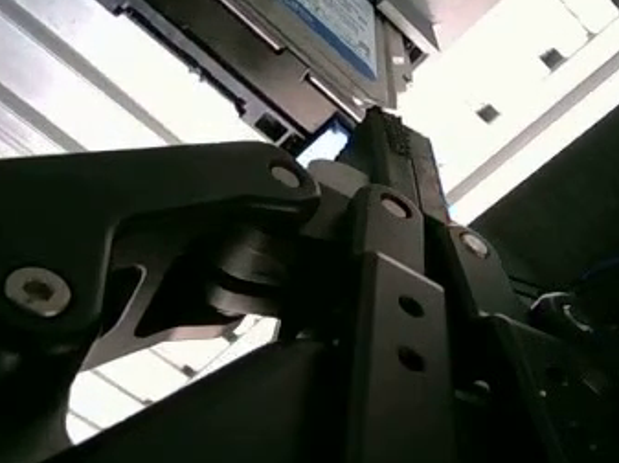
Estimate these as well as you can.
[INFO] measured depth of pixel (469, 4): 315mm
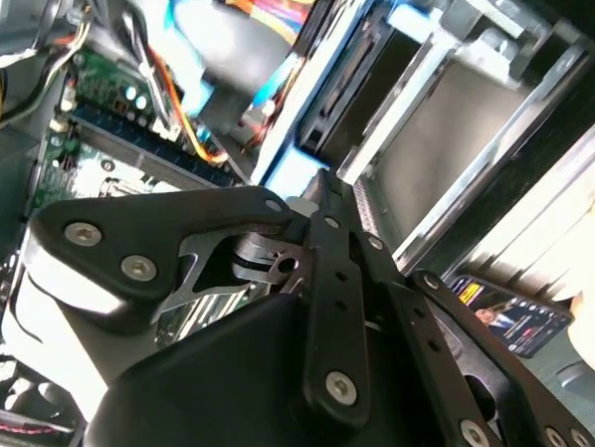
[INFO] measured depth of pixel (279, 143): 186mm
